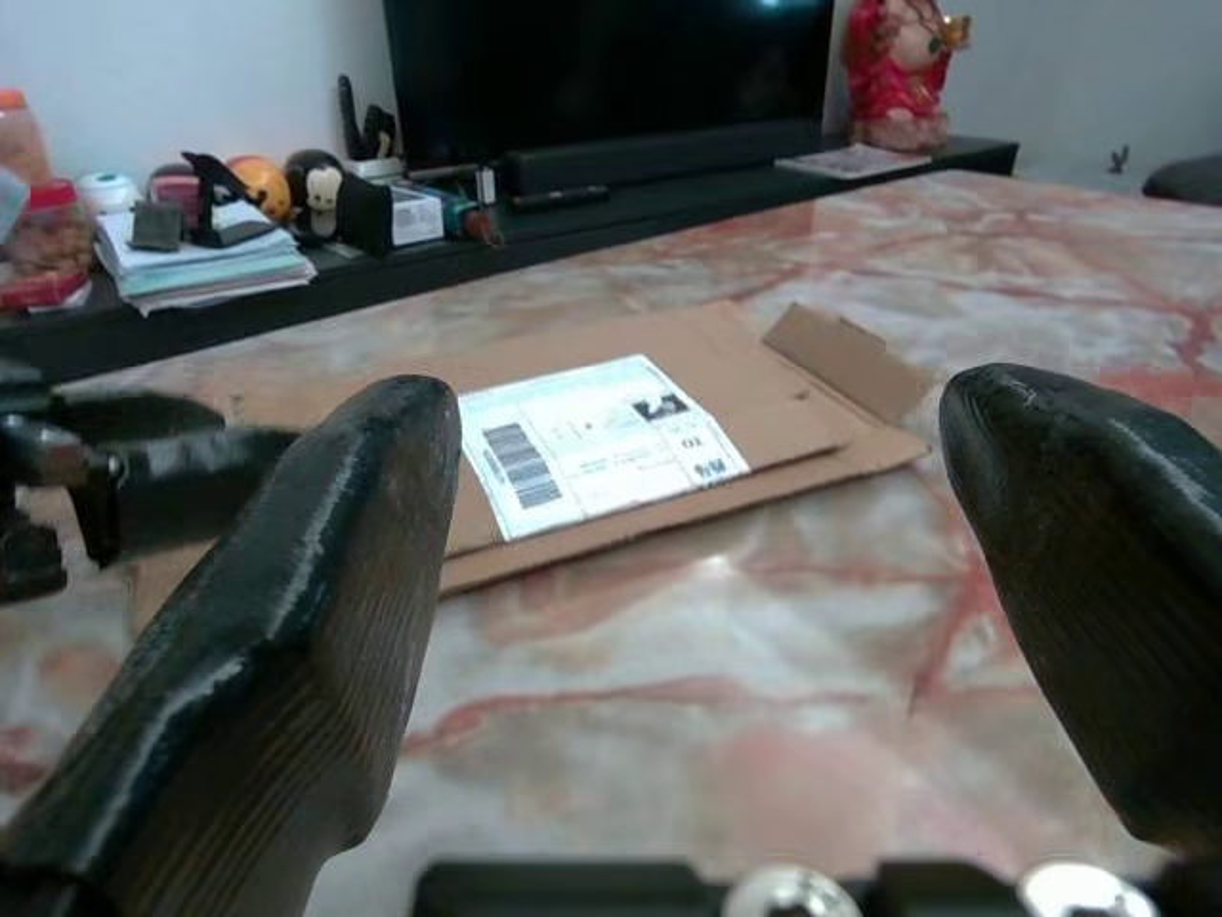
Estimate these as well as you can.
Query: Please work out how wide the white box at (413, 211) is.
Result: Roughly 75 millimetres.
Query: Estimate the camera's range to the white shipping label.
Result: Somewhere near 309 millimetres.
